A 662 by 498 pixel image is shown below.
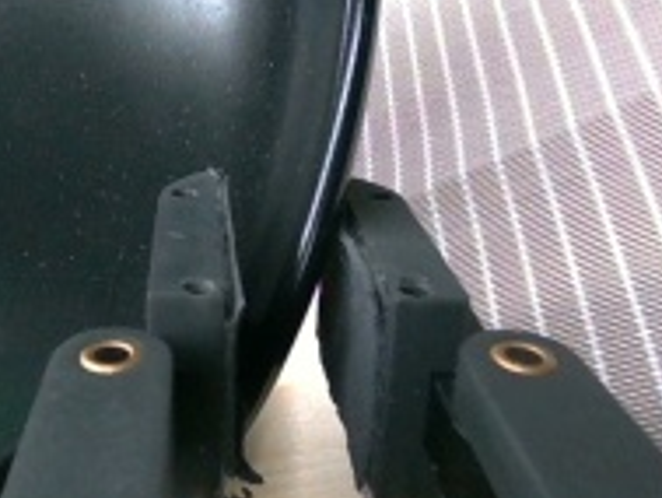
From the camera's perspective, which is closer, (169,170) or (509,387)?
(509,387)

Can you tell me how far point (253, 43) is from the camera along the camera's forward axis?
5.18 inches

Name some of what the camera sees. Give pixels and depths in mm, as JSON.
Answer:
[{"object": "pan", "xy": [113, 12], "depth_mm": 171}]

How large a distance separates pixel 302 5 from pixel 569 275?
155 millimetres

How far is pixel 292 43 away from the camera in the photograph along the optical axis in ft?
0.364

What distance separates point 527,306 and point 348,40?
0.557ft

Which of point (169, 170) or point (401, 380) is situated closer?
point (401, 380)

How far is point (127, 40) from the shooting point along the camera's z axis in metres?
0.167

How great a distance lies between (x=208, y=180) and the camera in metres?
0.106

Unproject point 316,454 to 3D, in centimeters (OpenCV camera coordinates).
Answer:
(-0.6, 6.7, 25.8)

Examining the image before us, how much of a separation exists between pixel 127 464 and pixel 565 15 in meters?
0.267

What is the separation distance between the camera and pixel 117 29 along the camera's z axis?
0.557 ft

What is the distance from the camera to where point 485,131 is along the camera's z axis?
281 millimetres

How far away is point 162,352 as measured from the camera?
0.071 m

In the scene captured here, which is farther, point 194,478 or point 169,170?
point 169,170

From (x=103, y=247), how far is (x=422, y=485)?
0.103 metres

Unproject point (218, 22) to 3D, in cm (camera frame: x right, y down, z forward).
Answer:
(-2.2, -4.4, 14.5)

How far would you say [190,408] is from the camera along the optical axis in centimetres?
7.6
